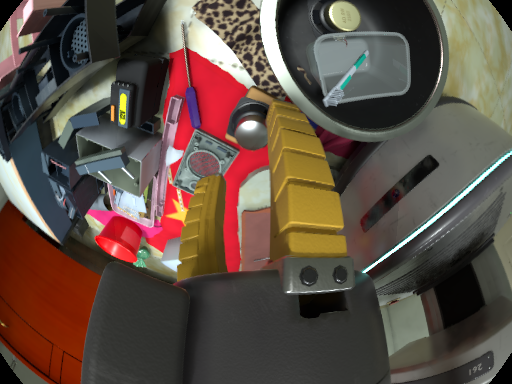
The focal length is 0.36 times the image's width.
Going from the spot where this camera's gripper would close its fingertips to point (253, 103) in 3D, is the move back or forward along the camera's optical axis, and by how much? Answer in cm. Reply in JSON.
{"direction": "forward", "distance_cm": 10.8}

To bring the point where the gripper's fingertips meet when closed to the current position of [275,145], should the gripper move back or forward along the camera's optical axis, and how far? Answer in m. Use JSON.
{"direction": "back", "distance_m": 0.069}

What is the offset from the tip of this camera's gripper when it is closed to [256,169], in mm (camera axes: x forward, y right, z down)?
(226, -5, -28)

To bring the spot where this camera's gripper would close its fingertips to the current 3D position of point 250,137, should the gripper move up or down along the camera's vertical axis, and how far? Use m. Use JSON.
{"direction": "up", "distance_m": 0.057}

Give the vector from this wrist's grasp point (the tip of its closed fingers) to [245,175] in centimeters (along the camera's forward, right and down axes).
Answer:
(24.5, -2.9, -1.8)

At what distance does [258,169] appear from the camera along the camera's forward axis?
363 millimetres

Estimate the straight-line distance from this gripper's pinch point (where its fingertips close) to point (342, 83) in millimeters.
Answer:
153

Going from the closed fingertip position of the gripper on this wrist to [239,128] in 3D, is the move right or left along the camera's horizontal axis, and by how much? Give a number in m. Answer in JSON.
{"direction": "left", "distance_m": 0.028}

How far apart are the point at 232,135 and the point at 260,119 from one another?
2.82 inches

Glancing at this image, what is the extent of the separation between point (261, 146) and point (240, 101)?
7.8 cm

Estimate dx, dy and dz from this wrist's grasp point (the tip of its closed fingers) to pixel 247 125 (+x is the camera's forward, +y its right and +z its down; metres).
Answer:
(0.089, -0.017, -0.070)

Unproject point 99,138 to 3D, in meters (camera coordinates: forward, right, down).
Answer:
(0.222, -0.270, -0.092)

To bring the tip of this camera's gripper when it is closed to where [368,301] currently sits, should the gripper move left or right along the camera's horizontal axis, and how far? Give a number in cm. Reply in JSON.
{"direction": "right", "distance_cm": 2.5}

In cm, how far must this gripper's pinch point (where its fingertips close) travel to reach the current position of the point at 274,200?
8.1

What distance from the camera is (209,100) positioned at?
0.906 feet

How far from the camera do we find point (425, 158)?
152 mm

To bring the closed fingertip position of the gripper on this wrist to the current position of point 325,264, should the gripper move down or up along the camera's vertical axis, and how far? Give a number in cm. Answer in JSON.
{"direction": "down", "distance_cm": 3.4}

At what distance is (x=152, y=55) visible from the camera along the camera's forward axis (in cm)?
20.2

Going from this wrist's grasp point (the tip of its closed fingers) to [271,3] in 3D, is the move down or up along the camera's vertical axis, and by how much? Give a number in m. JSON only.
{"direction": "up", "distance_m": 0.141}

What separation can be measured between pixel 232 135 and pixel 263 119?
0.228ft
